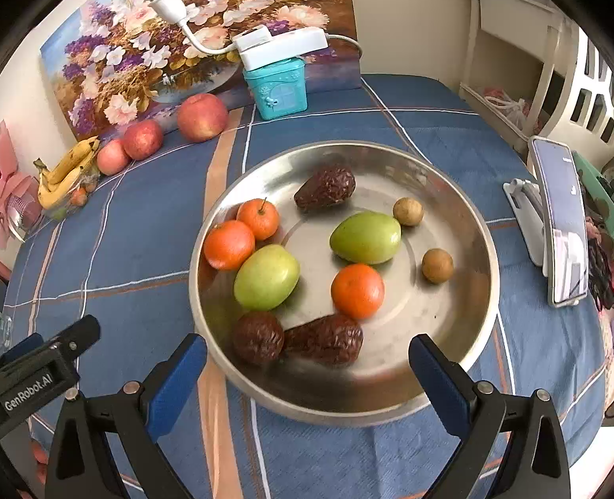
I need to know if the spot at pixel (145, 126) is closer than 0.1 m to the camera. No.
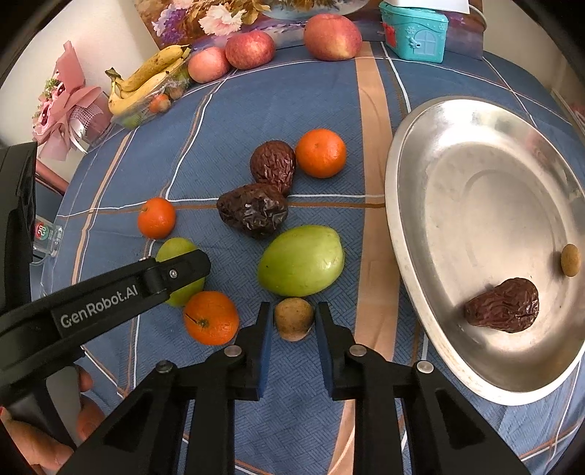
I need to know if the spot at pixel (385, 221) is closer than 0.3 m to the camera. Yes.
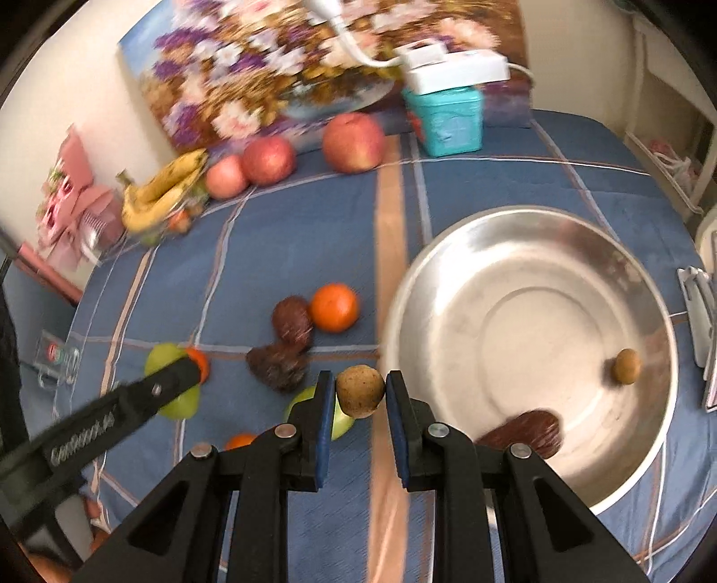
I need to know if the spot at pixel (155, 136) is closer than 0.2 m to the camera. No.
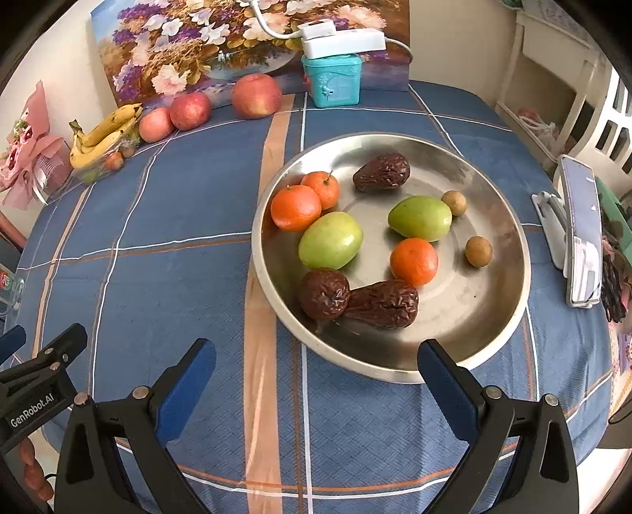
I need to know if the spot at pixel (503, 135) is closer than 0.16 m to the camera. No.
